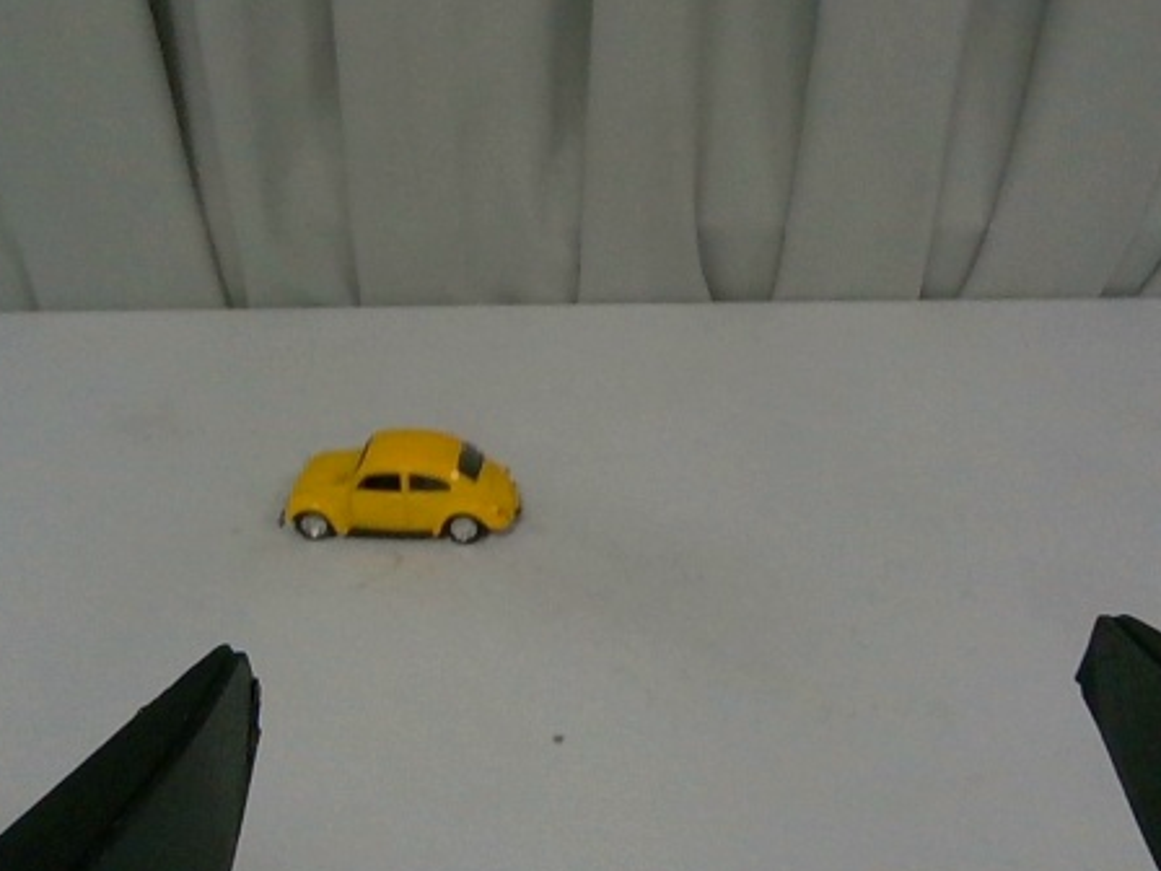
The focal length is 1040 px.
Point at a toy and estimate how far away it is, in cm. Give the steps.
Location: (405, 491)
Endpoints: (297, 481), (517, 488)
Apparent size = √((517 − 297)² + (488 − 481)²) = 220 px
Real size ≈ 10.6 cm
Depth = focal length × real size / apparent size = 1040 × 10.6 / 220 = 50.1 cm
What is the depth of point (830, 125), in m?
0.623
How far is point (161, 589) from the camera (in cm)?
49.9
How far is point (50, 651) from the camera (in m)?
0.467
